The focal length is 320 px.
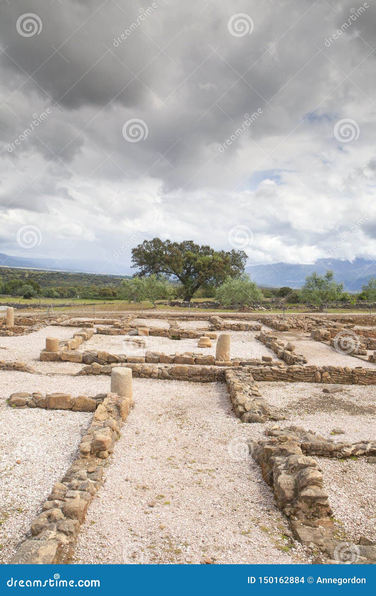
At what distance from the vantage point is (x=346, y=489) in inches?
213

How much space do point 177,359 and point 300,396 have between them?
16.5 feet

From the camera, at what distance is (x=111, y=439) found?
21.6ft

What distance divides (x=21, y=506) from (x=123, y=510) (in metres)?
1.56

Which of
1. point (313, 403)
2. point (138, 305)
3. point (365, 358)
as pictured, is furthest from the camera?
point (138, 305)

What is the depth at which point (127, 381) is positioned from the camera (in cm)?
919

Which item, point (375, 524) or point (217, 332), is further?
point (217, 332)

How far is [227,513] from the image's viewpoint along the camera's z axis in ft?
15.6

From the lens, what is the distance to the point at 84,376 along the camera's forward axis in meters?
11.8

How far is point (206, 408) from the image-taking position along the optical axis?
9.27 m

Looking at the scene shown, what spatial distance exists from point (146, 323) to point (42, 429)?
19.0 m

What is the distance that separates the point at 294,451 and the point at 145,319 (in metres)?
23.9

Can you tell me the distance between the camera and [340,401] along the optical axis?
33.8 feet

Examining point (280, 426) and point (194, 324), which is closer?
point (280, 426)

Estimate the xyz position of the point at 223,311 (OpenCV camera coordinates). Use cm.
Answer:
(433, 167, 3888)

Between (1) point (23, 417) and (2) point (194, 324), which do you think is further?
(2) point (194, 324)

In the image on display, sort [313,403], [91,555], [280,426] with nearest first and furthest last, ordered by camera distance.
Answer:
[91,555]
[280,426]
[313,403]

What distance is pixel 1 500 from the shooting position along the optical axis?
489 cm

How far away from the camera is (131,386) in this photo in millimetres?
9383

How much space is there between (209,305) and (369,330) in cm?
2299

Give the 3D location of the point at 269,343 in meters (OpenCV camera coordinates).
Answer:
(4.66, 2.61, 18.11)

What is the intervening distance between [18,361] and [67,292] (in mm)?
48857
